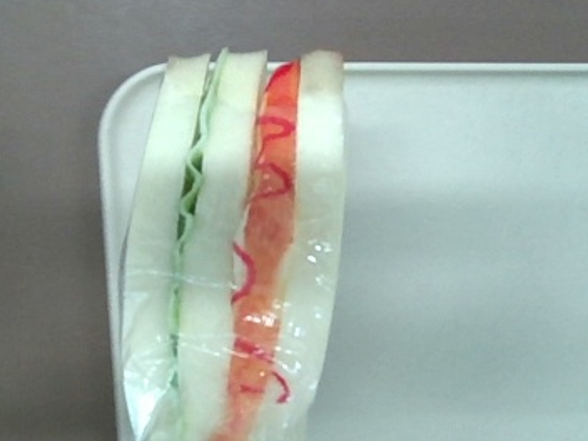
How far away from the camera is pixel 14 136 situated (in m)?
0.284

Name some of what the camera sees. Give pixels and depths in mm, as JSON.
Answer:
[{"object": "tray", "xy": [562, 314], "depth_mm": 326}, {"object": "wrapped sandwich", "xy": [236, 329], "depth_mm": 129}]

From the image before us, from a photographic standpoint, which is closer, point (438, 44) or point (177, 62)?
point (177, 62)

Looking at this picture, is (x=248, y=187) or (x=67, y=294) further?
(x=67, y=294)

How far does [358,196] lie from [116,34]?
5.10 inches

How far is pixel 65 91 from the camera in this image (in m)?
0.284

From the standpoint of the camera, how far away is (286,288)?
13.3 centimetres

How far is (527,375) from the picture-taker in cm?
33.0

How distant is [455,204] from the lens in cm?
30.9

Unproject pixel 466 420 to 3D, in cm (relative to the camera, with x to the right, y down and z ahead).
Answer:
(8.9, 10.3, 33.1)

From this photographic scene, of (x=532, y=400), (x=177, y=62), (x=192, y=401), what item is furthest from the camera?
(x=532, y=400)

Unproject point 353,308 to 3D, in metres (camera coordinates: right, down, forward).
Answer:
(0.028, 0.043, 0.313)

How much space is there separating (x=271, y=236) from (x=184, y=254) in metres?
0.018

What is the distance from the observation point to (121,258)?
28.8cm

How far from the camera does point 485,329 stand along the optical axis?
323mm

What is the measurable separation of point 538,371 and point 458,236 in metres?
0.085

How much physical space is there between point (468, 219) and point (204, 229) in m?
0.203

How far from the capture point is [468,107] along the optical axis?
0.302 metres
